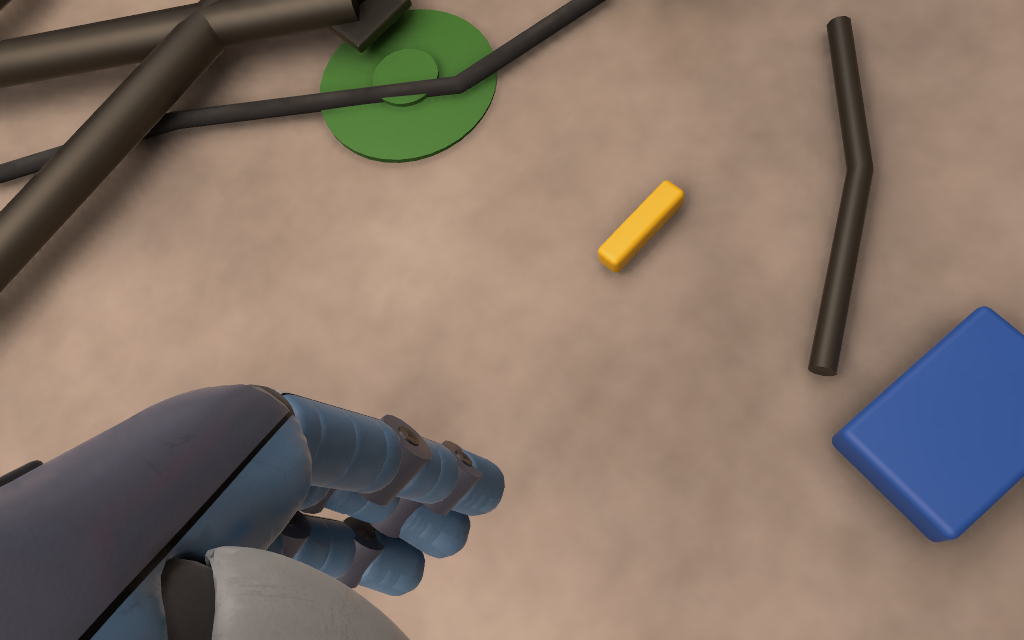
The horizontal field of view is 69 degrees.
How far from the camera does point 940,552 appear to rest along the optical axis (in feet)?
2.11

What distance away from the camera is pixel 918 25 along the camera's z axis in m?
0.82

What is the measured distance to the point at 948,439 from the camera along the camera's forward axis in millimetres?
626

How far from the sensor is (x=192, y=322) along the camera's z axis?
2.753ft

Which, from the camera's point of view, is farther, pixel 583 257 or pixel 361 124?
pixel 361 124

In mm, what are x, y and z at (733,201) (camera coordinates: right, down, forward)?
(233, -125, 787)

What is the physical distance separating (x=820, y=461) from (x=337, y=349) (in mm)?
493

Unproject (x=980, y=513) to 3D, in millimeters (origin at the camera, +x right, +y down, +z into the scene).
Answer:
(380, 157, 605)

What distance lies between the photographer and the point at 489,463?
17.9 centimetres

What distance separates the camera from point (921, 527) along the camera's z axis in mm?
636

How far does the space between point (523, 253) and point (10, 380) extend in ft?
1.98

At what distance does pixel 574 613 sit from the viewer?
2.203 feet

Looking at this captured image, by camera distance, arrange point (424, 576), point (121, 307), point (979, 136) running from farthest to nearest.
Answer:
1. point (121, 307)
2. point (979, 136)
3. point (424, 576)

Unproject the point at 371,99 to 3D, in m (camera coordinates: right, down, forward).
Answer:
(-0.167, -0.262, 0.888)

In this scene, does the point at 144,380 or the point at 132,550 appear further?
the point at 144,380

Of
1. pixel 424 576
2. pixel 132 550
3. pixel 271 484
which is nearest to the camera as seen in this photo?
pixel 132 550

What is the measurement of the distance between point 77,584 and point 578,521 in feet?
2.18

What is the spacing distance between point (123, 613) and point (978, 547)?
0.74m

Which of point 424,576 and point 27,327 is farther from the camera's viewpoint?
point 27,327

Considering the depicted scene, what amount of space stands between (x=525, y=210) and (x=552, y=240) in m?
0.05

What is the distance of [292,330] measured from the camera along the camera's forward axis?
81.6cm

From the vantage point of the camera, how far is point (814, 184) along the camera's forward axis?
0.78m

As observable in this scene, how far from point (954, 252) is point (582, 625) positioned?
50.6 cm
